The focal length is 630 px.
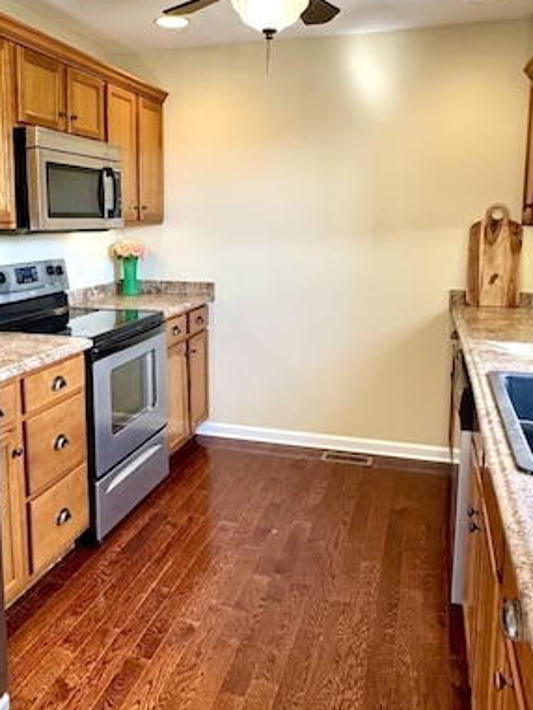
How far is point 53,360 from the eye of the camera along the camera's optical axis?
2.26 meters

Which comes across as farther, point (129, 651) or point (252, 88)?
point (252, 88)

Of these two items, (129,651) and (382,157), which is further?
(382,157)

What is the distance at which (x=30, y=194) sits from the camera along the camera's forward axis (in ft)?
8.40

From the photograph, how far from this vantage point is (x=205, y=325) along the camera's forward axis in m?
4.00

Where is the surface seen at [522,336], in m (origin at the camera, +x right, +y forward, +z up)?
(1.06, 2.73, 0.09)

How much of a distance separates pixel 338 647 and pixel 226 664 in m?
0.39

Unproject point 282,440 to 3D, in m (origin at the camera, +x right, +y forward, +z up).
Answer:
(0.08, 4.06, -0.52)

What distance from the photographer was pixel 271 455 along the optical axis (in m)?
3.89

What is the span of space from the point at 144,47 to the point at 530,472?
133 inches

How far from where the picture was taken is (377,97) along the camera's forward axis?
139 inches

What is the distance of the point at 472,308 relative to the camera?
3.50 m

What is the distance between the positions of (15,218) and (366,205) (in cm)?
200

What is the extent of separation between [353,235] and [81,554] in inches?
89.3

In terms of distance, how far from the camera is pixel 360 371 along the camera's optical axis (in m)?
3.87

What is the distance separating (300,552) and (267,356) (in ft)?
4.75

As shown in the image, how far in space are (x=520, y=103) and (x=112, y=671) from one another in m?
3.27

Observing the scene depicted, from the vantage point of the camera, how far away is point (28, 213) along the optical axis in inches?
102

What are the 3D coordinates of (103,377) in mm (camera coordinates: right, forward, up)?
(-704, 2651, -85)

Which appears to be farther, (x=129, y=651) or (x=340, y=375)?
(x=340, y=375)

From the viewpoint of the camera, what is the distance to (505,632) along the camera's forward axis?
1106 millimetres
